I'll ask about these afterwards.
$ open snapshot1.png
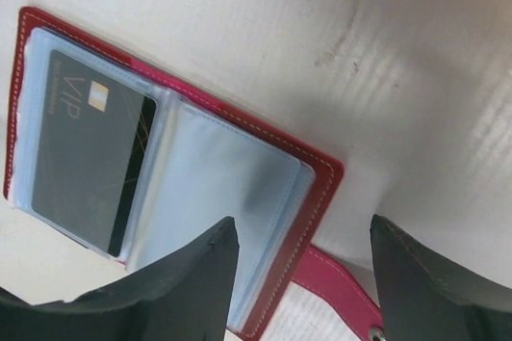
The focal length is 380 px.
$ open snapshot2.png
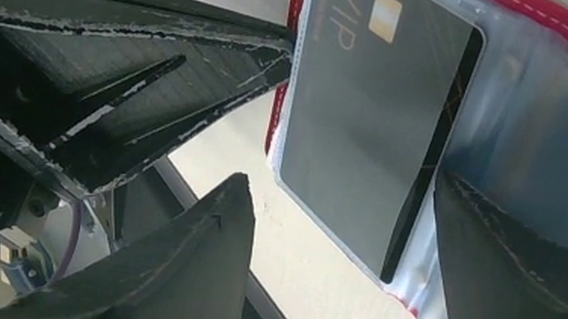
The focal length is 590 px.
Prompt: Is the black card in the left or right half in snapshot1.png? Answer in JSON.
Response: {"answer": "left"}

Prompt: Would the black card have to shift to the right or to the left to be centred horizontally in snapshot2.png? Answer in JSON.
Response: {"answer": "left"}

